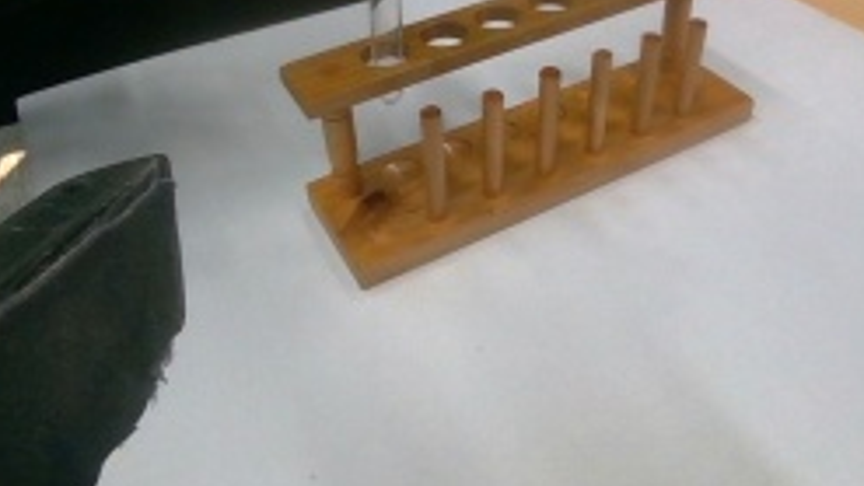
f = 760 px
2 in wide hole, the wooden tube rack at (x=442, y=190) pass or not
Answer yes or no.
no
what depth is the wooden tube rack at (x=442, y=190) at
The z-distance from the camera to the wooden tube rack at (x=442, y=190) is 348 mm.
